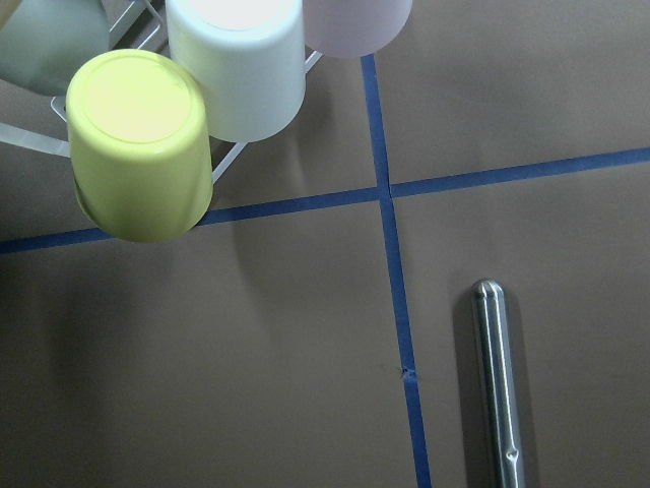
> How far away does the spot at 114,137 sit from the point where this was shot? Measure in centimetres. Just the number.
19.4
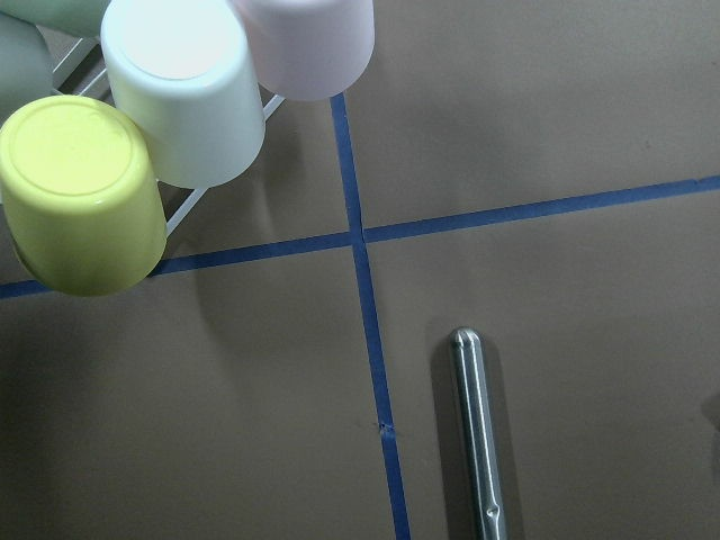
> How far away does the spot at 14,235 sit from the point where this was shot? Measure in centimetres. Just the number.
23.9
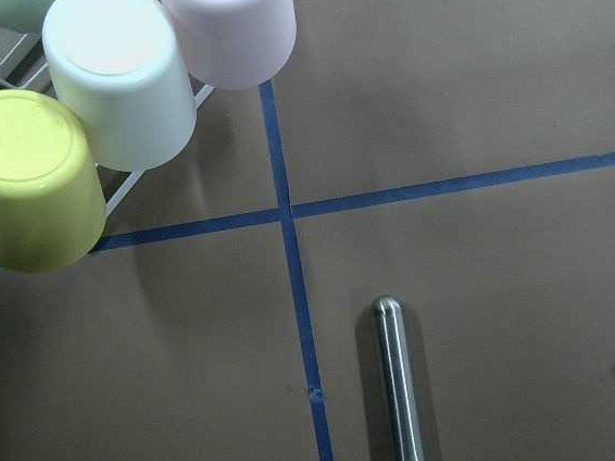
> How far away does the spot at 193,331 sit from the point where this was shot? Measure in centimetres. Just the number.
37.1
